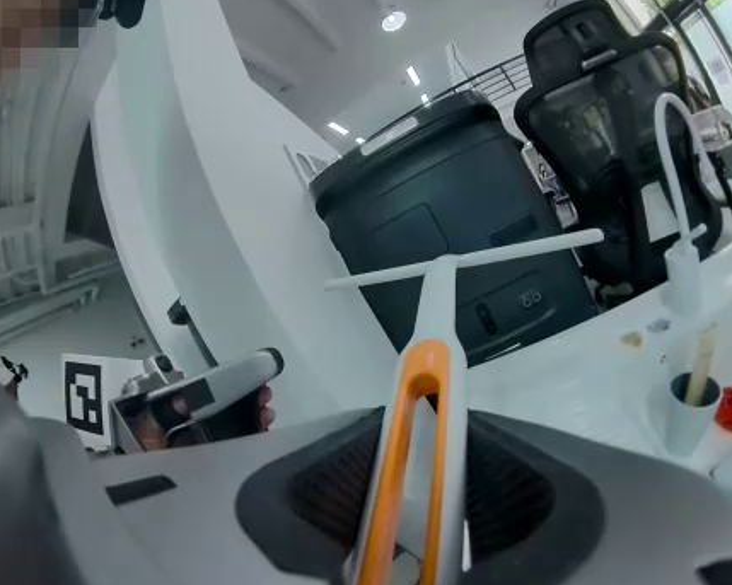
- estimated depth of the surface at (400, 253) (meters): 0.569
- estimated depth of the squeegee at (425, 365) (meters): 0.109
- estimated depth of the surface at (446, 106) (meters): 0.413
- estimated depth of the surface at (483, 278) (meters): 0.522
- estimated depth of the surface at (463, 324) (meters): 0.564
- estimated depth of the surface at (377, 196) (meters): 0.552
